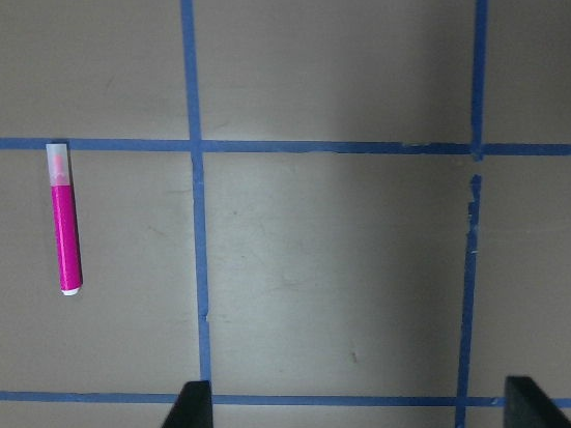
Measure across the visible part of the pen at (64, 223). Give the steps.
Physical span ≈ 13.3 cm
Endpoints: (57, 144), (72, 295)
Span in the image = sqrt((72 - 57)^2 + (295 - 144)^2) = 152 px
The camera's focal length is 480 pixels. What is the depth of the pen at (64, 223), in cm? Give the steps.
Depth = focal length * physical span / span in the image = 480 * 13.3 / 152 = 42.0 cm
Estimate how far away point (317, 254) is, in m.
0.43
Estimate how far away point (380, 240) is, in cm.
43.0
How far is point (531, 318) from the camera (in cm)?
44.5
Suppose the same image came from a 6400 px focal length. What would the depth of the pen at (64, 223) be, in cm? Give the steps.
Depth = focal length * physical span / span in the image = 6400 * 13.3 / 152 = 560.0 cm
